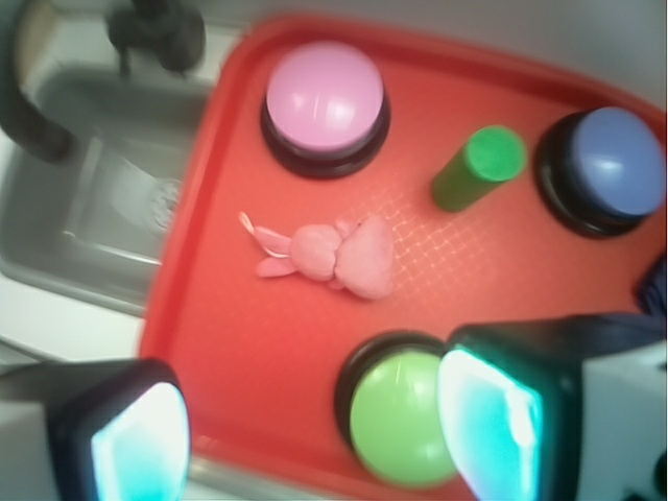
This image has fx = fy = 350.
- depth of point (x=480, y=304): 0.243 metres
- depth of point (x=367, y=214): 0.252 metres
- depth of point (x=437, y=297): 0.246 metres
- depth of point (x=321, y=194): 0.257 metres
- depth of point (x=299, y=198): 0.258 metres
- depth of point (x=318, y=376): 0.241 metres
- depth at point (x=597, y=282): 0.241 metres
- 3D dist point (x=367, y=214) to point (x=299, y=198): 0.052 metres
